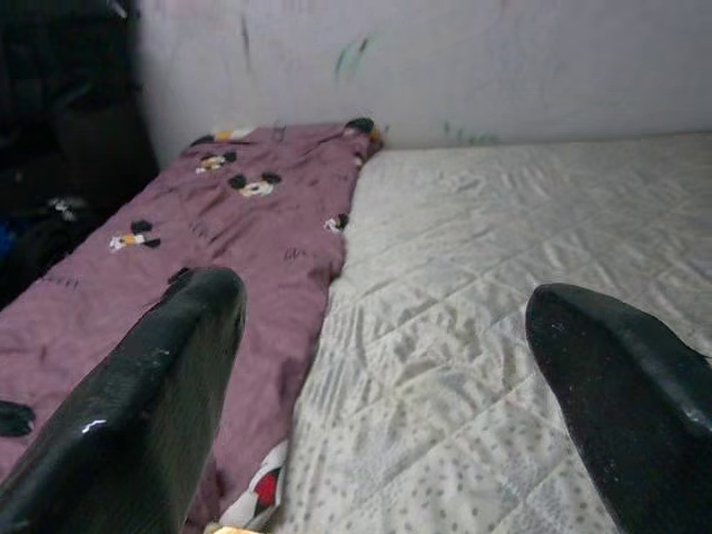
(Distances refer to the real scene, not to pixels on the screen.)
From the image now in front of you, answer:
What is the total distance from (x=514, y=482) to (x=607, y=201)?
712mm

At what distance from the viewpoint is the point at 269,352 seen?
0.60m

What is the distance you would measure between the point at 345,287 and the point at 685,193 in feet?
2.49

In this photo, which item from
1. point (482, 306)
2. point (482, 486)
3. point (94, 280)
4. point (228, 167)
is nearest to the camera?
point (482, 486)

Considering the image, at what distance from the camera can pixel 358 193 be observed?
3.609 ft

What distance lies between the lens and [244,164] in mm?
1222

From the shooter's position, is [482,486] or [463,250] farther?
[463,250]

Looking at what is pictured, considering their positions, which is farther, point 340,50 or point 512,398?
point 340,50

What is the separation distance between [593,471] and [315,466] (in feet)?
1.50

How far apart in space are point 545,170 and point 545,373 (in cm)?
113.4

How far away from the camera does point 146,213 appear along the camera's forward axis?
106.8cm

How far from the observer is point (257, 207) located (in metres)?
1.03

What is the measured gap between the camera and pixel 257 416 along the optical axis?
51.3 cm

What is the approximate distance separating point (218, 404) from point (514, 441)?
0.48m

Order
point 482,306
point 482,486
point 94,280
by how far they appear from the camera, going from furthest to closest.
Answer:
point 94,280 → point 482,306 → point 482,486

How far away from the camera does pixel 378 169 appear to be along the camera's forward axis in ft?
4.03

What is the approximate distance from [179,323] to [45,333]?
815mm

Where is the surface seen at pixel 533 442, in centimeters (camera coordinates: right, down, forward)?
(19.1, 19.0, 48.5)

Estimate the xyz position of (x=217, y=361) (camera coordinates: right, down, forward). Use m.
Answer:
(-0.026, 0.018, 0.084)

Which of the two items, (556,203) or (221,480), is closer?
(221,480)

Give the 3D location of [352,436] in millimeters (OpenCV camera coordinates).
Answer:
(-5, 195, 516)

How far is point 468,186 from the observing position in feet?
3.54

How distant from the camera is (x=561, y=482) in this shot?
0.44m
